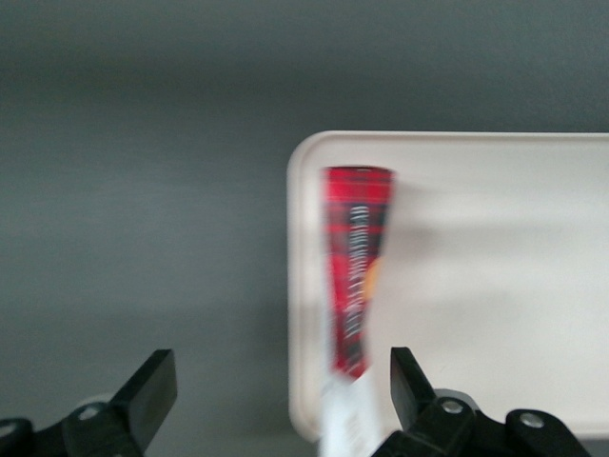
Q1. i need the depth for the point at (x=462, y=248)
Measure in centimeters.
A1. 31.7

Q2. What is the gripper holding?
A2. Nothing that can be seen

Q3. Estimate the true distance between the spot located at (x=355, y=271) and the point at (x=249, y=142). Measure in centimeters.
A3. 15.8

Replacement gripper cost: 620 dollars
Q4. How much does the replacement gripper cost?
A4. 620 dollars

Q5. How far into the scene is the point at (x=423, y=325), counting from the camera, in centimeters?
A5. 32.1

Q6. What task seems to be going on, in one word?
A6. Picking

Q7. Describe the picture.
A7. A blurry red and black plaid item with a whitish lower end lies over the left side of a cream tray on a dark grey surface, with two black gripper fingers at the bottom edge.

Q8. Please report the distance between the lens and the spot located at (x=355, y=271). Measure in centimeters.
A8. 20.2

